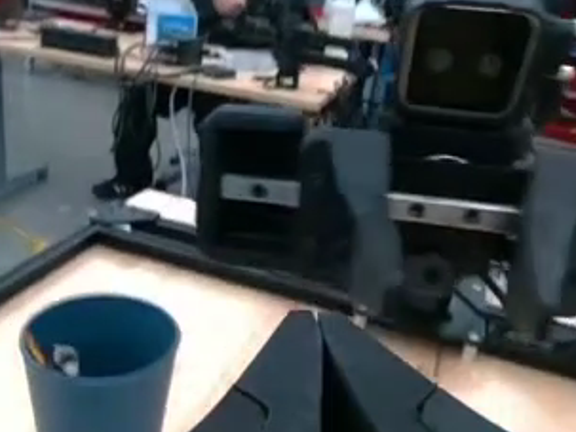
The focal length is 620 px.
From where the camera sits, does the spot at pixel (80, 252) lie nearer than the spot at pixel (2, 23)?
Yes.
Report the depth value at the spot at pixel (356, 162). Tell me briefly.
210 mm or so.
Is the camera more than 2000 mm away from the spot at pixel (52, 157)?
Yes.
